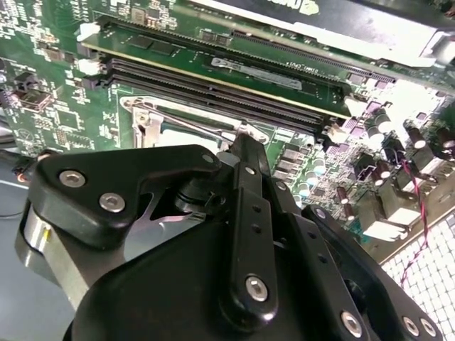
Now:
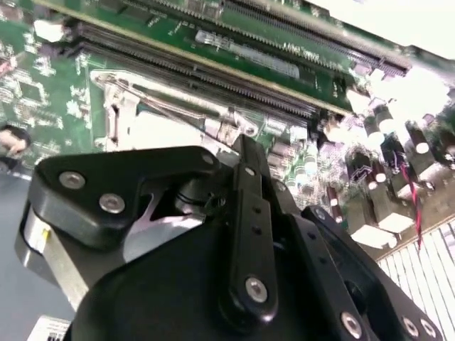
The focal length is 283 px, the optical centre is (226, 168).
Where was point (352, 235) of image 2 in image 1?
[366, 231]
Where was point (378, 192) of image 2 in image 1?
[385, 189]
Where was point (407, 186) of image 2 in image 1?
[411, 181]
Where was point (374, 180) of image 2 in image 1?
[380, 178]
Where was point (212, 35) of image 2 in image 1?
[225, 61]
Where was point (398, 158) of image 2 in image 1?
[398, 154]
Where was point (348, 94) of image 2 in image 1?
[346, 100]
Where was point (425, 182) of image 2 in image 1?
[428, 176]
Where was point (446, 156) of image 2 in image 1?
[444, 150]
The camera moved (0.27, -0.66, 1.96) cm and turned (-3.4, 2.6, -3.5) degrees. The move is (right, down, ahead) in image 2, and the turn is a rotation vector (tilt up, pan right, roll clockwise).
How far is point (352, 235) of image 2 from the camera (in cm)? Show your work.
Match in image 1: (366, 231)
Lens distortion: small
Corrected for the turn = (366, 231) rotated by (3.4, -2.6, 3.5) degrees = (345, 220)
Parallax in y = 220 - 235 = -15 px
Pixels from centre = 220 - 168 = 52 px
Depth = (focal length × move down - pixels from centre × move ahead) / parallax = (283 × (-0.66) - 52 × 1.96) / (-15) = (-186.78 - 101.92) / (-15) = -288.7 / (-15) = 19.2 cm
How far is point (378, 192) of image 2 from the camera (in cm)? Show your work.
Match in image 1: (385, 189)
Lens distortion: small
Corrected for the turn = (385, 189) rotated by (3.4, -2.6, 3.5) degrees = (367, 181)
Parallax in x = 367 - 378 = -11 px
Pixels from centre = 367 - 226 = 141 px
Depth = (focal length × move right - pixels from centre × move ahead) / parallax = (283 × 0.27 - 141 × 1.96) / (-11) = (76.41 - 276.36) / (-11) = -199.95 / (-11) = 18.2 cm
